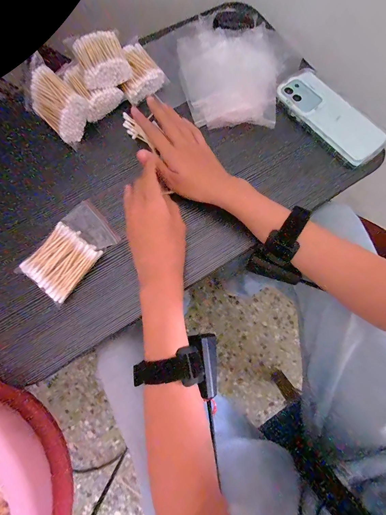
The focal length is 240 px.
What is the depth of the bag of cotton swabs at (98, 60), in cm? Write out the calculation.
Edges: (89, 33), (112, 87)
Real size ≈ 8.0 cm
Apparent size = sqrt((112 - 89)^2 + (87 - 33)^2) = 59 px
Distance = focal length * real size / apparent size = 240 * 8.0 / 59 = 32.5 cm
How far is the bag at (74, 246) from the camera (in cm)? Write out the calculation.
Edges: (102, 215), (37, 286)
Real size ≈ 11.5 cm
Apparent size = sqrt((102 - 37)^2 + (286 - 215)^2) = 96 px
Distance = focal length * real size / apparent size = 240 * 11.5 / 96 = 28.8 cm
